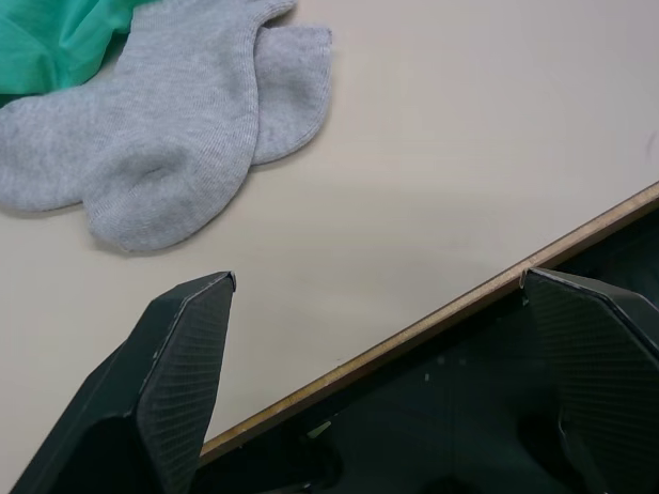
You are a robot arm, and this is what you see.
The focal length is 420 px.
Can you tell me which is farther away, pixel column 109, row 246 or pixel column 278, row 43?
The more distant is pixel column 278, row 43.

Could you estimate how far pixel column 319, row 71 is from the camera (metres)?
About 0.198 m.

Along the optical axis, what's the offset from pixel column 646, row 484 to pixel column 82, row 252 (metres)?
Pixel column 82, row 252 sits 0.123 m further back.

